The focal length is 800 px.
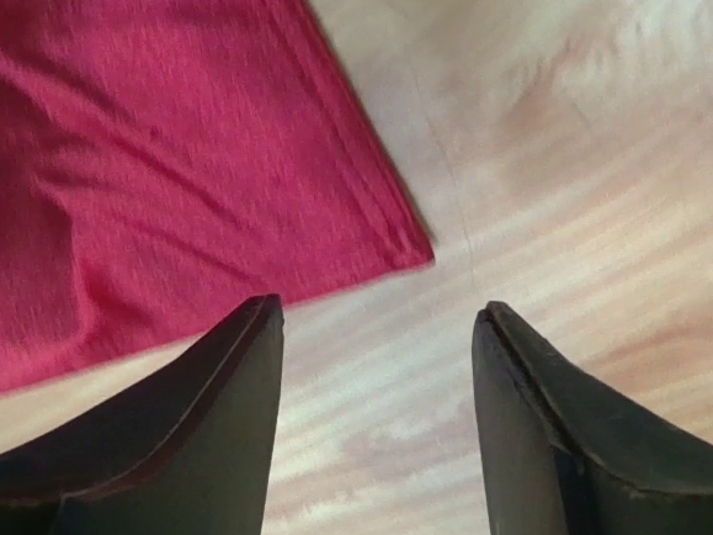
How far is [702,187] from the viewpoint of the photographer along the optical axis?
0.522ft

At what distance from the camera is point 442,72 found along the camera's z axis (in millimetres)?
147

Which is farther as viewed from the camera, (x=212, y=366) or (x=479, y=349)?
(x=479, y=349)

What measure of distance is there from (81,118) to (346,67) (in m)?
0.056

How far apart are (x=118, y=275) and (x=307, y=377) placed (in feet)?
0.181

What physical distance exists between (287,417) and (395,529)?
2.49 inches

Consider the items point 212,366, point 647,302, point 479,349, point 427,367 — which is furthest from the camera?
point 427,367

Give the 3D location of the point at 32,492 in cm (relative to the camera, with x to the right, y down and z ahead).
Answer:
(-2.6, 1.8, 6.6)

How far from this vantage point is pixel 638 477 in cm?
6.9

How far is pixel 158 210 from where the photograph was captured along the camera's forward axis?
177 mm

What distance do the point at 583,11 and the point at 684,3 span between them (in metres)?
0.017

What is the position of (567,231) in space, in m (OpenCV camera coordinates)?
(0.045, -0.008, 0.170)

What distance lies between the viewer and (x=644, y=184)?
0.525ft

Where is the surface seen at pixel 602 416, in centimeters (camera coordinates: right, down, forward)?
(2.8, 1.7, 9.0)

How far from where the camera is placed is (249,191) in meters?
0.171

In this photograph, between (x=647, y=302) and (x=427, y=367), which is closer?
(x=647, y=302)

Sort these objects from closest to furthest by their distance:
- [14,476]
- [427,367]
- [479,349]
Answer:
[14,476], [479,349], [427,367]

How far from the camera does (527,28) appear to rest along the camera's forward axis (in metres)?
0.140

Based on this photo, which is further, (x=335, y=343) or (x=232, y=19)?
(x=335, y=343)

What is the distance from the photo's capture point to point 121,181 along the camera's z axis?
17.2 centimetres

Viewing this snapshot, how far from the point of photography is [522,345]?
4.63 inches

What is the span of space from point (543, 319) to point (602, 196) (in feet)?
0.124
